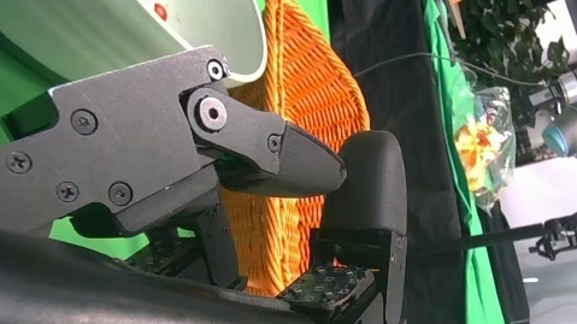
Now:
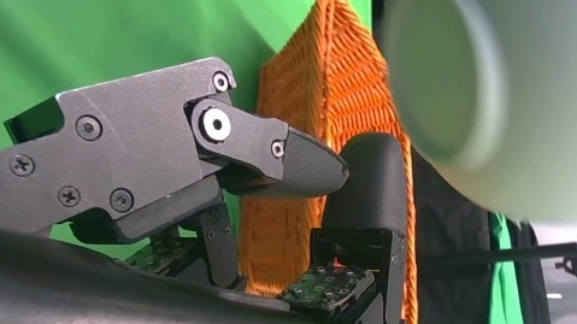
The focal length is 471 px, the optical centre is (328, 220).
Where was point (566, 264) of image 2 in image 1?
[539, 247]
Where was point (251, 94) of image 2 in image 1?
hidden
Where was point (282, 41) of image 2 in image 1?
hidden
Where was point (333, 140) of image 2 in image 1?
hidden
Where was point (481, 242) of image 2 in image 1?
[452, 231]
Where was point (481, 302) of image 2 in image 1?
[456, 289]
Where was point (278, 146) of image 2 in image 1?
moved
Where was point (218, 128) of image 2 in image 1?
moved
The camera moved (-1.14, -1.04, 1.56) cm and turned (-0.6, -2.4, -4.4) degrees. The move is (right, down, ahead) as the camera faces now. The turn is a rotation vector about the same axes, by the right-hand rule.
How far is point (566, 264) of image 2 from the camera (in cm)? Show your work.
In image 1: (539, 247)
Lens distortion: small
Without the rotation = (539, 247) rotated by (0.6, 2.4, 4.4) degrees = (560, 260)
Parallax in x = 560 - 566 = -6 px, too small to triangulate
Depth by eye: about 145.7 cm
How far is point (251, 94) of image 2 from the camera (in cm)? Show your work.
In image 1: hidden, so can't triangulate
Depth by eye: about 39.6 cm
